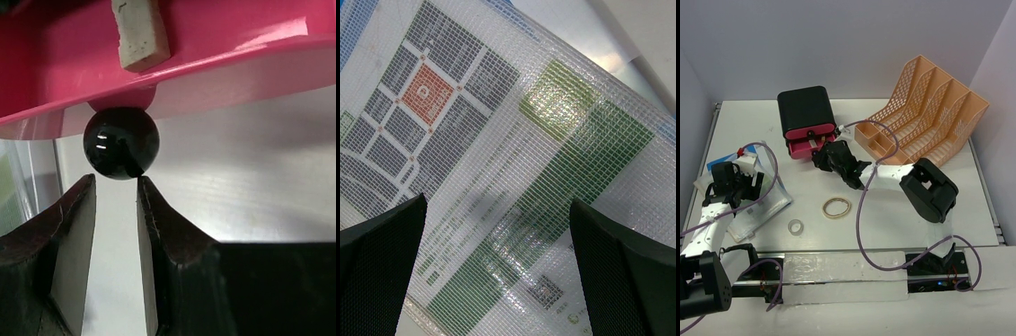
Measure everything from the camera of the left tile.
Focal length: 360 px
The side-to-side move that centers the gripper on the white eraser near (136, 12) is 8 millimetres to the right.
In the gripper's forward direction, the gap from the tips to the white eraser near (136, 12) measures 57 millimetres.
